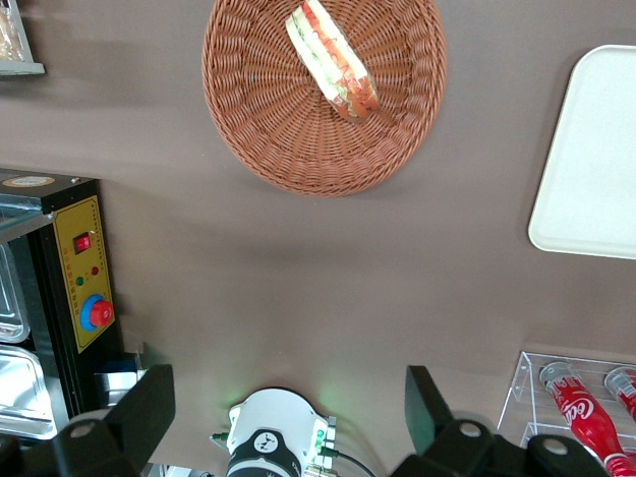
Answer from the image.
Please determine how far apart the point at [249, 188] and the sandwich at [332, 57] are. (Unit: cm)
About 23.9 cm, straight-line.

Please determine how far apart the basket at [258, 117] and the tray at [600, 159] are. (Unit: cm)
About 45.8 cm, straight-line.

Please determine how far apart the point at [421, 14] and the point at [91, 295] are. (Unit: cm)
About 60.5 cm, straight-line.

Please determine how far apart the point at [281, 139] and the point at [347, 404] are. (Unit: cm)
About 48.5 cm, straight-line.

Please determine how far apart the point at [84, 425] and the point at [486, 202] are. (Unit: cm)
About 54.9 cm, straight-line.

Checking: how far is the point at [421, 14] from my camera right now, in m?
Estimated at 0.444 m.

